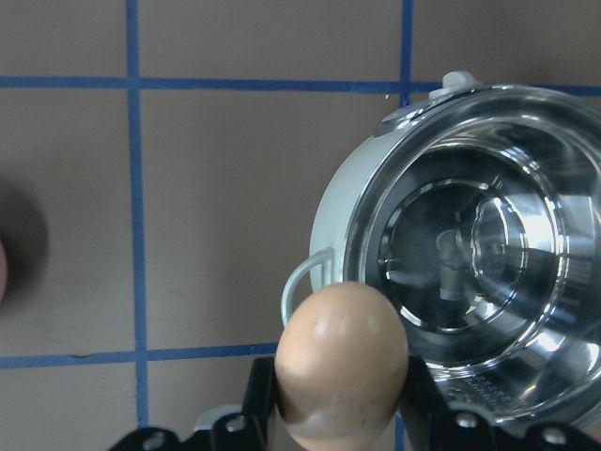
**which one is more distant pixel [513, 407] or pixel [67, 28]**
pixel [67, 28]

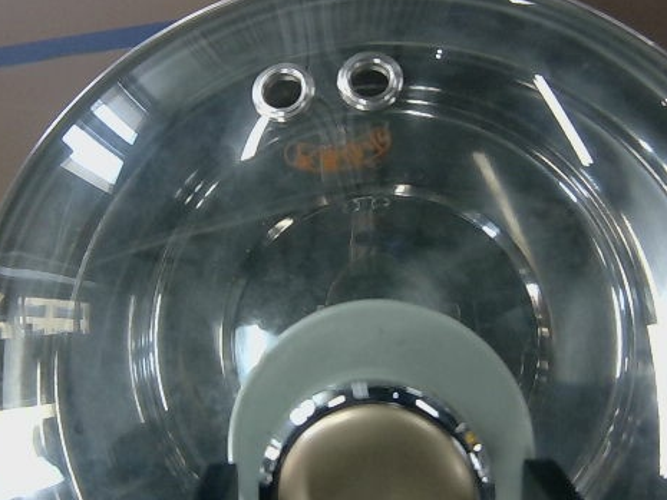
**which one is more distant pixel [39, 248] or pixel [550, 294]**
pixel [550, 294]

